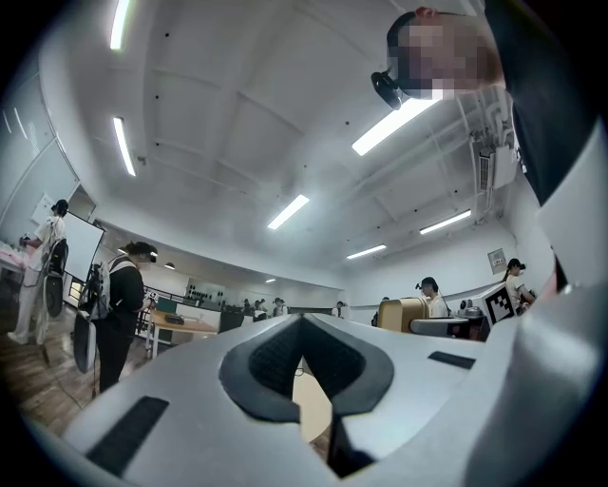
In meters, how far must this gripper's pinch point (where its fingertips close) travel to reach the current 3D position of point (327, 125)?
2.68

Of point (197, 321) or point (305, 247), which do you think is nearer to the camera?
point (197, 321)

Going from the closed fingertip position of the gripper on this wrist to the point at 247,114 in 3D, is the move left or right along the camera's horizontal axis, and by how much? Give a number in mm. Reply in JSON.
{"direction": "left", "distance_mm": 897}

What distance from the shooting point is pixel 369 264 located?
5.43 meters

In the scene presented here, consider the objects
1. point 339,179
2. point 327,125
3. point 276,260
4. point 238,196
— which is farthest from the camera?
point 276,260

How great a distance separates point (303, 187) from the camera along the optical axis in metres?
3.10

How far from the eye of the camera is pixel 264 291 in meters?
6.51

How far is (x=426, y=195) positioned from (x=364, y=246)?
8.459 ft

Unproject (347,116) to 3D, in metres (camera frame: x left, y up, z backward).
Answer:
(-0.695, 1.962, -1.725)

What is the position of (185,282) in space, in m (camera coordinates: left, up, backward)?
(5.823, -1.906, -5.937)

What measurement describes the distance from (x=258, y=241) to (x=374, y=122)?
3921 millimetres

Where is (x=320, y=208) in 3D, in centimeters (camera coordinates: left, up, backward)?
(-47.7, 90.4, -359.6)

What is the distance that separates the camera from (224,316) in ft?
8.96

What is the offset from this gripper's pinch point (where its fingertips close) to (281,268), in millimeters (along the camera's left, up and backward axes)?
(641, -717, -4304)

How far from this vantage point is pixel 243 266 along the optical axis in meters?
3.70

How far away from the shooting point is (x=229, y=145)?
2269 millimetres

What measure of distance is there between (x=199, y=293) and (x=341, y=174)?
760.0 centimetres

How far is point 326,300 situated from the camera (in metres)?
6.50

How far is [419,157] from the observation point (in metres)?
1.96

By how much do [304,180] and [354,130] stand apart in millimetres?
1386

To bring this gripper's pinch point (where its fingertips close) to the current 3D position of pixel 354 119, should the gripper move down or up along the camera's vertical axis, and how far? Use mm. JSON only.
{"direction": "up", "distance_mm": 1992}

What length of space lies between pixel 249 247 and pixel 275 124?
10.148 feet

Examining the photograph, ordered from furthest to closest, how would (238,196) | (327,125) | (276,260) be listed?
(276,260) > (238,196) > (327,125)

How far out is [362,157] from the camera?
2296 millimetres

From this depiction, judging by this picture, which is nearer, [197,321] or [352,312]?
[197,321]

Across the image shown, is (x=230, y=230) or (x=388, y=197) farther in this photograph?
(x=230, y=230)

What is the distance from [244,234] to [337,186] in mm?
2805
